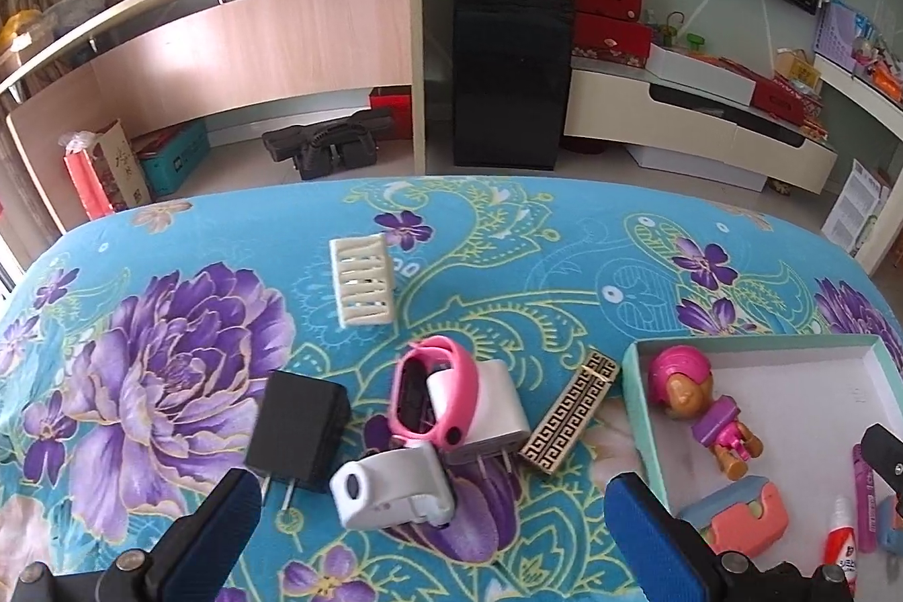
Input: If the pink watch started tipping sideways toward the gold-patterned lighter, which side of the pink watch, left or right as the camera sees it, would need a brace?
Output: Right.
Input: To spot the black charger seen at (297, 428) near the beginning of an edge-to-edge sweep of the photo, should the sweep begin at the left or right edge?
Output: Left.
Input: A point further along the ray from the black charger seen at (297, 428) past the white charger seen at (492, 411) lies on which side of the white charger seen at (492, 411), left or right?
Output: Right.
